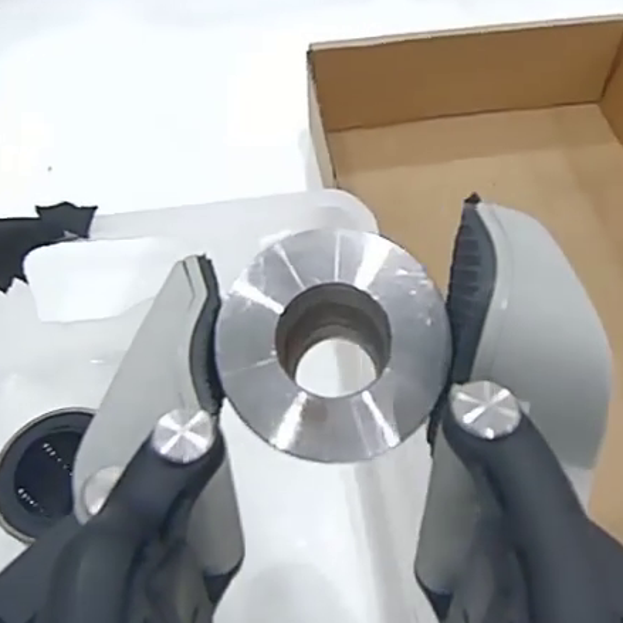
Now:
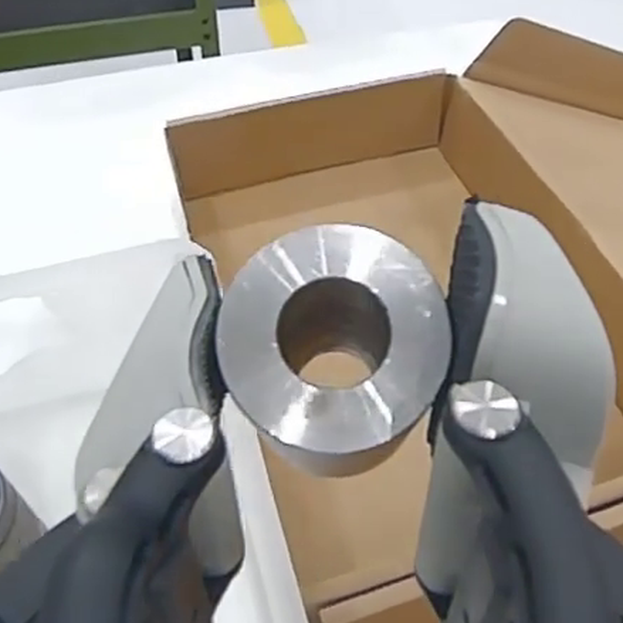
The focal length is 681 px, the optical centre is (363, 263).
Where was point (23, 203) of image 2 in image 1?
[139, 116]
